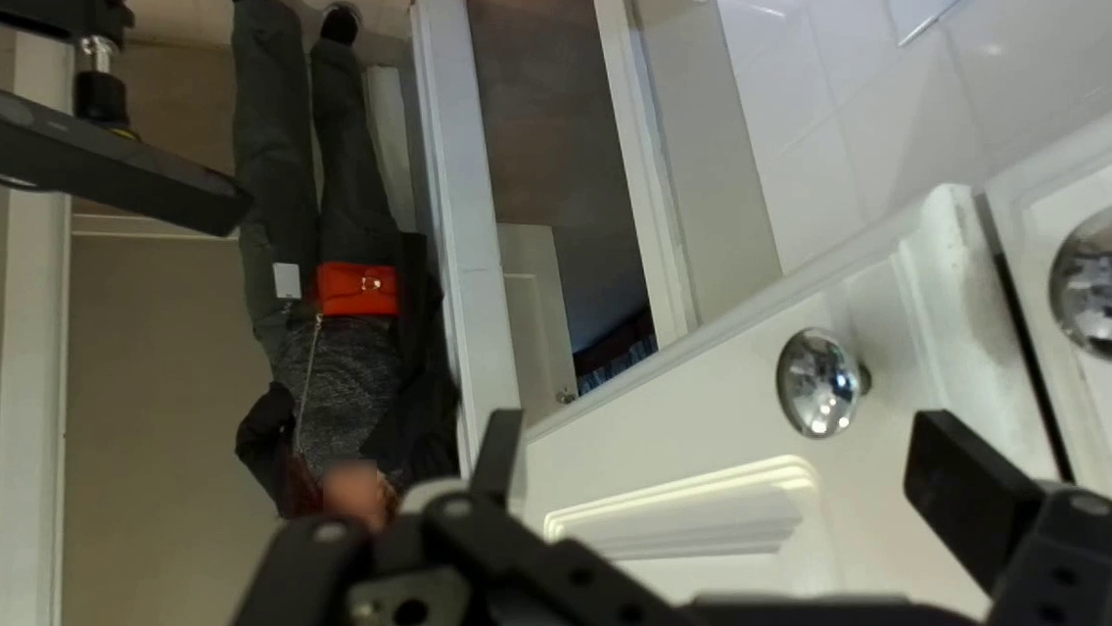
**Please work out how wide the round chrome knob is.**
roughly 2.9 cm

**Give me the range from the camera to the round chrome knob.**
roughly 20.5 cm

